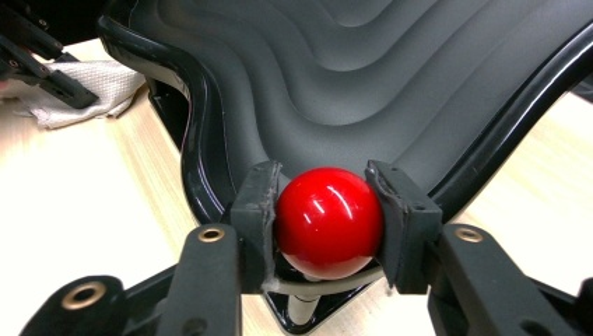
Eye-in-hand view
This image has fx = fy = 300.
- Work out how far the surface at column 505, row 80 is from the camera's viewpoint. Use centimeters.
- Close to 12 centimeters.
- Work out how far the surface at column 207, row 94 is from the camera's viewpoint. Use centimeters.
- Close to 16 centimeters.
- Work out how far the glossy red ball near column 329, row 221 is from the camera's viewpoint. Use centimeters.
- Close to 8 centimeters.
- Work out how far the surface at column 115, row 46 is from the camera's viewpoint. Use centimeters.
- Close to 20 centimeters.
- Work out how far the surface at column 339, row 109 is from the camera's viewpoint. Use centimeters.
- Close to 15 centimeters.
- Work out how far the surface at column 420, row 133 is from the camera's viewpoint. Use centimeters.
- Close to 13 centimeters.
